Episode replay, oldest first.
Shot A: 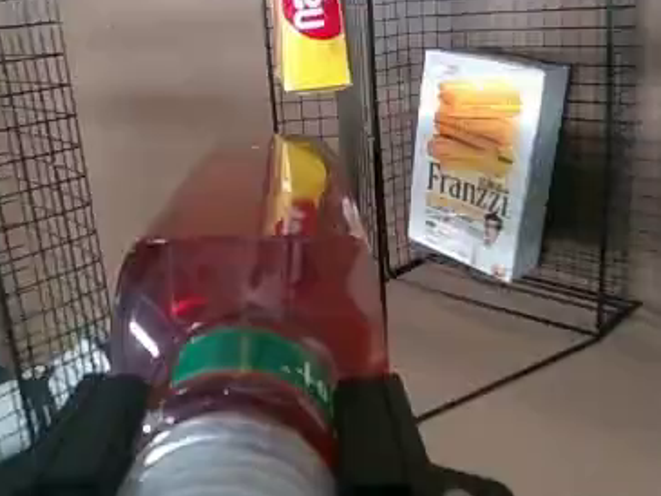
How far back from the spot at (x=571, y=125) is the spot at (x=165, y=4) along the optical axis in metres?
The distance from the camera to the spot at (x=165, y=4) exceeds that to the spot at (x=571, y=125) by 0.295 m.
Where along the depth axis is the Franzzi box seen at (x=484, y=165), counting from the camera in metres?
The depth at the Franzzi box seen at (x=484, y=165) is 0.504 m.
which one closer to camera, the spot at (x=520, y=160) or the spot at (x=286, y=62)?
In the depth comparison of the spot at (x=520, y=160) and the spot at (x=286, y=62), the closer one is the spot at (x=286, y=62).
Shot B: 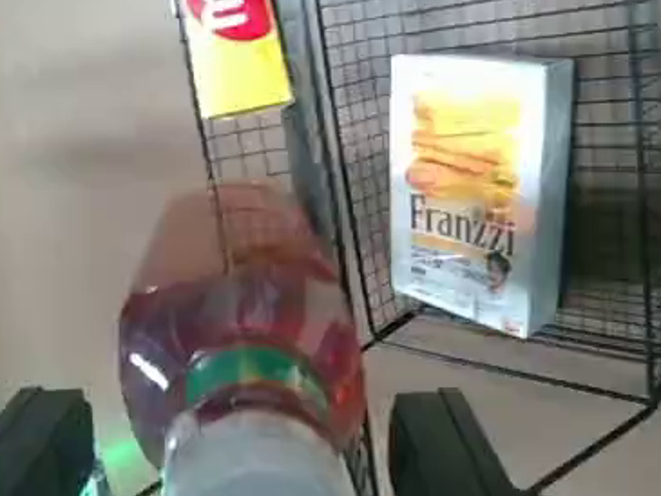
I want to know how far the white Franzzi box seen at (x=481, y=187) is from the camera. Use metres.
The distance between the camera and the white Franzzi box seen at (x=481, y=187) comes out to 0.398 m.
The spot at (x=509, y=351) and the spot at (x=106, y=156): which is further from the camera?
Seen from the camera, of the spot at (x=509, y=351) and the spot at (x=106, y=156) the further one is the spot at (x=106, y=156).
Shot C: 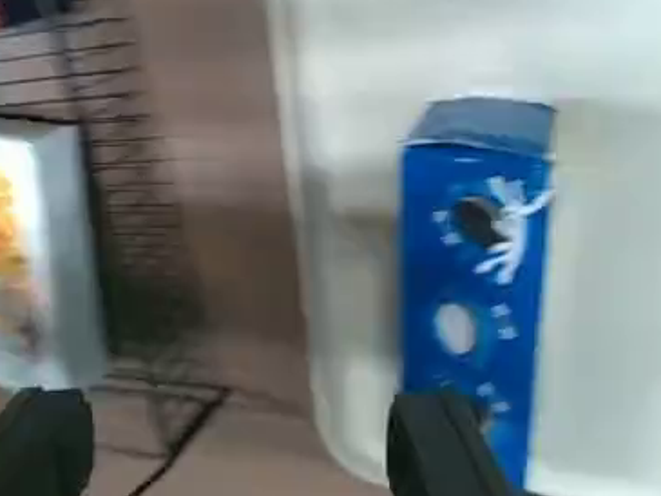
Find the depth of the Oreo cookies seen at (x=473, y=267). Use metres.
From the lens, the Oreo cookies seen at (x=473, y=267) is about 0.260 m away.
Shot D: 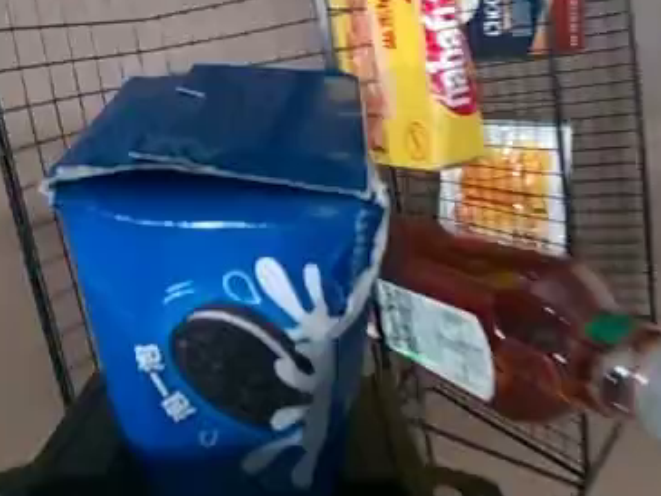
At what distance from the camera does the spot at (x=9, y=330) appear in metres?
Measured from the camera, the spot at (x=9, y=330) is 0.889 m away.
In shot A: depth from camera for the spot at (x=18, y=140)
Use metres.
In camera coordinates, the spot at (x=18, y=140) has a depth of 1.213 m.
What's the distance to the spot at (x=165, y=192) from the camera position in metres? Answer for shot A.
The distance between the lens and the spot at (x=165, y=192) is 0.922 m.
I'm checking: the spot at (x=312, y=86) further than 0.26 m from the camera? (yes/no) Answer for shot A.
yes
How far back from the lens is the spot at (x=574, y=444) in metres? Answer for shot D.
The spot at (x=574, y=444) lies at roughly 0.653 m from the camera.
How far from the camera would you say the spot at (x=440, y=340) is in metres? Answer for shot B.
The spot at (x=440, y=340) has a depth from the camera of 0.524 m.
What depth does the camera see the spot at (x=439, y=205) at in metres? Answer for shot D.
The spot at (x=439, y=205) is at a depth of 0.610 m.
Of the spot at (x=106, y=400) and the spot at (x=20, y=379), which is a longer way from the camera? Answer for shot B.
Looking at the spot at (x=106, y=400) and the spot at (x=20, y=379), the one further back is the spot at (x=20, y=379).
